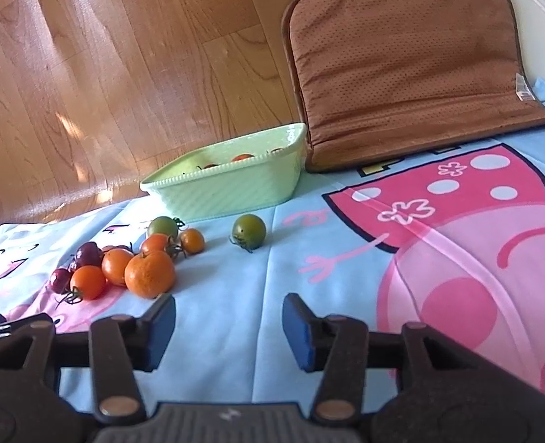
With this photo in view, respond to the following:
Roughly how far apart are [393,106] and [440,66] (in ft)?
0.323

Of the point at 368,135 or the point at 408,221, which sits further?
the point at 368,135

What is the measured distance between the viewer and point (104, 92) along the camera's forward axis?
51.3 cm

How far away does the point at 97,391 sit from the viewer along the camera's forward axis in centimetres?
5.7

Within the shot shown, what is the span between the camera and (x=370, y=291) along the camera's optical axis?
19.8cm

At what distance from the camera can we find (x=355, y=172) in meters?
0.382

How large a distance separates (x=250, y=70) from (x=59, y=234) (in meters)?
0.378

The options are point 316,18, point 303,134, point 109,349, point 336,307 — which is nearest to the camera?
point 109,349

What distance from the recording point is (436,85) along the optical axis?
47.6 centimetres

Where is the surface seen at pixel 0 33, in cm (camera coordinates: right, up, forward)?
(-47.9, 34.4, 45.7)

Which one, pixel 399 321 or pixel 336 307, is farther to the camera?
pixel 336 307

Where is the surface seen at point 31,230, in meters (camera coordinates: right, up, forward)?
(-0.424, -0.017, 0.545)

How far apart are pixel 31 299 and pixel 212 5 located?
0.436 meters

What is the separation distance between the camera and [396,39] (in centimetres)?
44.8

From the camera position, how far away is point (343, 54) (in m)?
0.464

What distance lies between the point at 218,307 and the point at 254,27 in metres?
0.407

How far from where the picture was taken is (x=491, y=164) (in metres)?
0.294

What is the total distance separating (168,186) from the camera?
348mm

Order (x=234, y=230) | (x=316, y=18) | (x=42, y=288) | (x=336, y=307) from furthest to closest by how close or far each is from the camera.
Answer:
(x=316, y=18) → (x=42, y=288) → (x=234, y=230) → (x=336, y=307)

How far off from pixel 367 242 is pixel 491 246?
3.35 inches

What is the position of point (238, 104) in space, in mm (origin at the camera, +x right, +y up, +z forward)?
(-48, 175, 529)

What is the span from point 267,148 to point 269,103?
0.095m

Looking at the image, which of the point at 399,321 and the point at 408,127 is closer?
the point at 399,321
